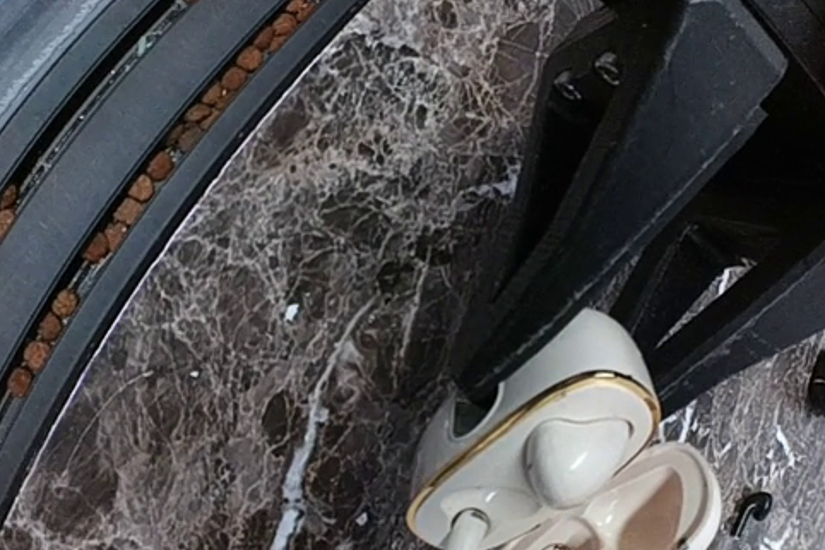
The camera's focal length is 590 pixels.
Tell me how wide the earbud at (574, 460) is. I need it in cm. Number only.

1.5

